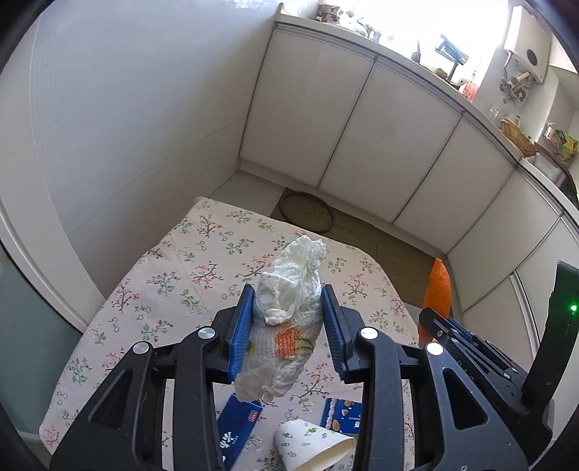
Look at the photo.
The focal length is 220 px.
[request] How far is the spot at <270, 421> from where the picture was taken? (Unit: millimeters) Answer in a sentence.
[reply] The camera sees the spot at <270, 421> at a depth of 228 mm.
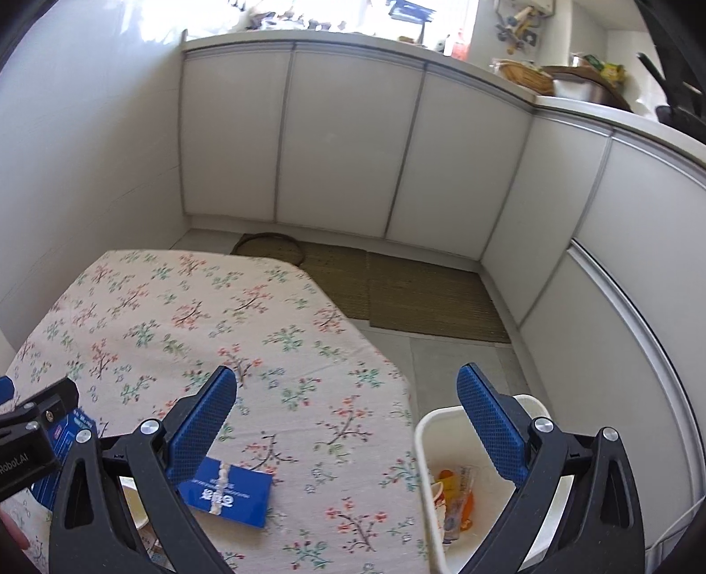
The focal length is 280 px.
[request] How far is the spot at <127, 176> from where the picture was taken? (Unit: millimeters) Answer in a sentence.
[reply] The camera sees the spot at <127, 176> at a depth of 551 mm.
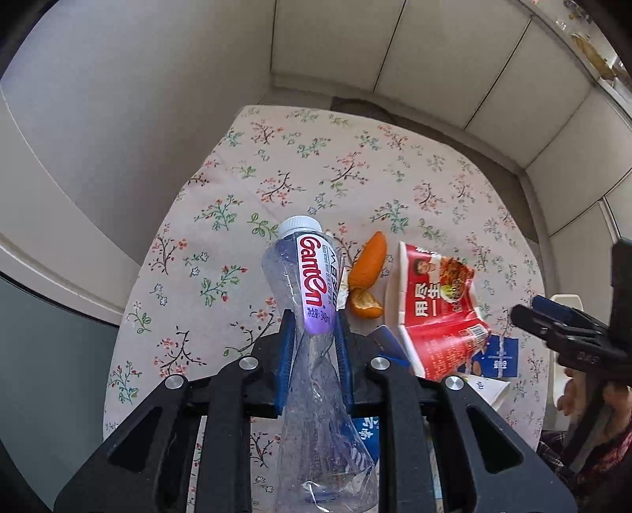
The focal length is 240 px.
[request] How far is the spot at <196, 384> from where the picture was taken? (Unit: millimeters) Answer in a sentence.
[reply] The camera sees the spot at <196, 384> at a depth of 69 mm.
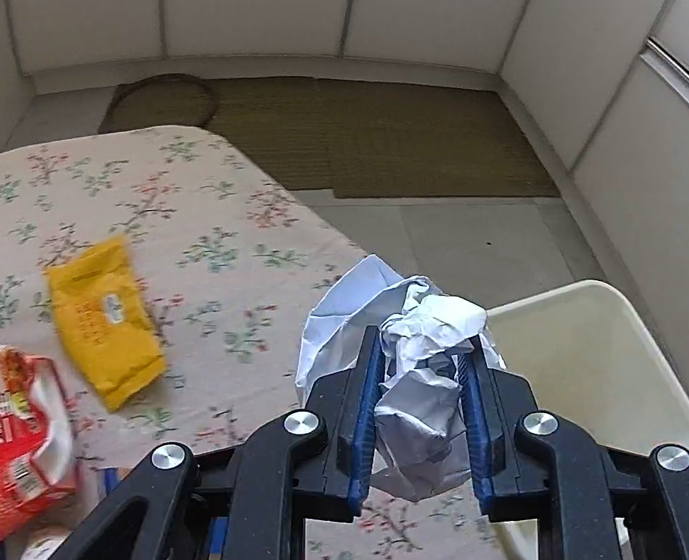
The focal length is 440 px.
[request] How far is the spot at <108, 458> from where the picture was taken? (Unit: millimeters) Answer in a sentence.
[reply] The camera sees the spot at <108, 458> at a depth of 250 mm.
